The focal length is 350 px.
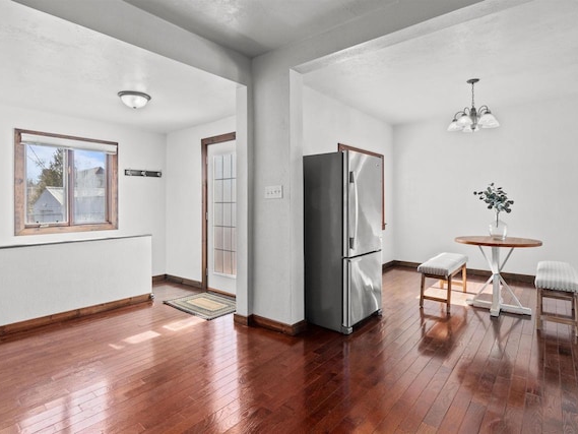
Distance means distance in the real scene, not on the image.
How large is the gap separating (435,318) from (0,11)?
175 inches

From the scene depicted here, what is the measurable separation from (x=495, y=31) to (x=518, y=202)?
3322 mm

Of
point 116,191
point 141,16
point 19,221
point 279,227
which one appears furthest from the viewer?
point 116,191

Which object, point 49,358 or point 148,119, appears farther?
point 148,119

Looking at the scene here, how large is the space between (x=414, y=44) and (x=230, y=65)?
1737mm

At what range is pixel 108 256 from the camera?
4022mm

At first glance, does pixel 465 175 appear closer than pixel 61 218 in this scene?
No

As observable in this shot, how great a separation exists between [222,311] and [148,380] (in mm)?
1614

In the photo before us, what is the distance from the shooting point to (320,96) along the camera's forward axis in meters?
4.54

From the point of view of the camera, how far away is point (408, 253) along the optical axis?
21.4 feet

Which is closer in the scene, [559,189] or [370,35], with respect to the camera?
[370,35]

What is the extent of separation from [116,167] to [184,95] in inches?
81.1

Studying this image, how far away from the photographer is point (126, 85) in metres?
3.50

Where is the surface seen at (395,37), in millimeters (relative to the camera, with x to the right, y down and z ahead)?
(814, -1376, 2667)

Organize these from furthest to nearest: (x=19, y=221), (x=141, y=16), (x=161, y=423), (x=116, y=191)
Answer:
(x=116, y=191)
(x=19, y=221)
(x=141, y=16)
(x=161, y=423)

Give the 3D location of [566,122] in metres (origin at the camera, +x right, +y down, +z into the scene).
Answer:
(3.97, -1.35, 5.06)

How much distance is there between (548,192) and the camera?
5.23 m

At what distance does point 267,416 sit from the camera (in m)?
2.01

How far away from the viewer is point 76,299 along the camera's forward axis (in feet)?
12.3

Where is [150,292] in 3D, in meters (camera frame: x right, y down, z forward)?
(-1.81, 0.99, 4.48)

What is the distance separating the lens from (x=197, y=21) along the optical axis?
9.05ft

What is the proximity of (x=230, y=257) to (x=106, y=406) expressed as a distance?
9.27ft

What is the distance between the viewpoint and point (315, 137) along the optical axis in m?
4.41
